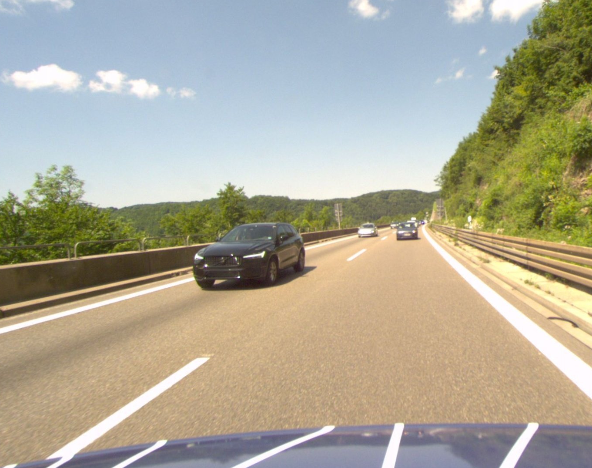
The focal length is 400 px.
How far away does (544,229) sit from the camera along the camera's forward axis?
39.4 ft

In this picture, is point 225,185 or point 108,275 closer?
point 108,275

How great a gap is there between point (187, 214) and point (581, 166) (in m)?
30.4

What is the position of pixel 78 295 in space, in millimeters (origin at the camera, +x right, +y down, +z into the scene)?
(-4849, 1441, 11093)

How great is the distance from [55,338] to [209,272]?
3.20 metres

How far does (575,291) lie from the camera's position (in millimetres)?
6240

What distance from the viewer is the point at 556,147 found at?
13.7 metres

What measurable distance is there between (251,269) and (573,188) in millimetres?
11045

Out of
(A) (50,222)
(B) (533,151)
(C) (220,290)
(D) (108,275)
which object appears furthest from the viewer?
(A) (50,222)

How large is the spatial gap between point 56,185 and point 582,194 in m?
29.5

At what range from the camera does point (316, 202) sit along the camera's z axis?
61.6m

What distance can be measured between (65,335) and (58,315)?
189cm

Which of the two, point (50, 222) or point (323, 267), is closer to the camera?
point (323, 267)

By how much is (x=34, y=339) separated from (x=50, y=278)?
3.28m

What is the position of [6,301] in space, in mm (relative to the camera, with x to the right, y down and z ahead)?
(-5405, 1312, 9626)

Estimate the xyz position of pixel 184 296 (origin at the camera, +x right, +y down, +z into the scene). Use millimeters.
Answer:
(-2523, 1529, 10861)

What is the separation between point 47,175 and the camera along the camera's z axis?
29.5 m

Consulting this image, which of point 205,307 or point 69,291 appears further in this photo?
point 69,291

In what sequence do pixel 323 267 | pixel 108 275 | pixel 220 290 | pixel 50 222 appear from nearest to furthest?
pixel 220 290 < pixel 108 275 < pixel 323 267 < pixel 50 222

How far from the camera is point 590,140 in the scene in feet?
36.6

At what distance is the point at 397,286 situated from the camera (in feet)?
31.7

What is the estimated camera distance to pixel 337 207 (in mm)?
46416

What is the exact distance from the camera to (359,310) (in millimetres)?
7433
